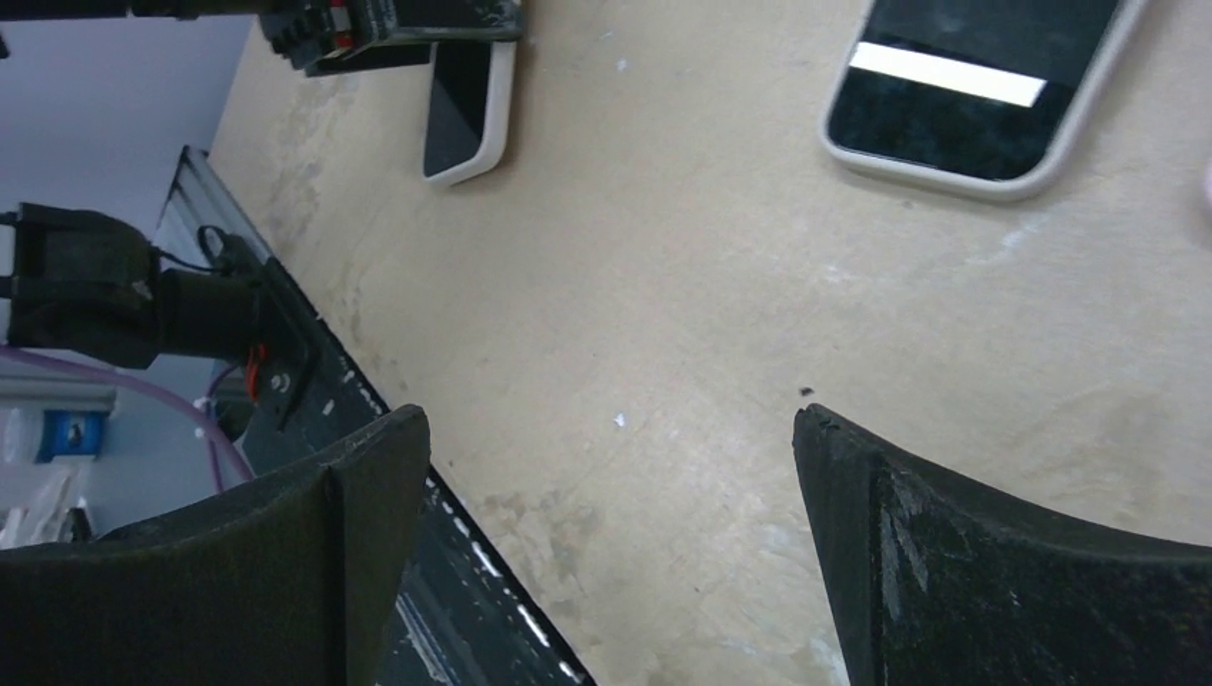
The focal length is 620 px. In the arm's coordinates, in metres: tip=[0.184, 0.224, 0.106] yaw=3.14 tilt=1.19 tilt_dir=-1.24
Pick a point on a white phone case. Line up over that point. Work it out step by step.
White phone case: at (881, 167)
Going straight down, the gripper lands at: (783, 431)
Gap right in the picture ≈ 0.044 m
Gap up in the picture ≈ 0.084 m
Picture right, in the arm's axes = (cos(yaw), sin(yaw)) = (cos(3.14), sin(3.14)) = (-1.000, 0.002)
Picture up, in the arm's axes = (-sin(yaw), cos(yaw)) = (-0.002, -1.000)
Move = gap right × picture right + gap up × picture up = 0.044 × (-1.000, 0.002) + 0.084 × (-0.002, -1.000) = (-0.044, -0.084) m
Target = tip + move = (0.184, 0.224) + (-0.044, -0.084) = (0.140, 0.140) m
Length of the move = √((-0.044)² + (-0.084)²) = 0.095 m
Already lined up (within 0.02 m)? 0.095 ≥ 0.02, so no
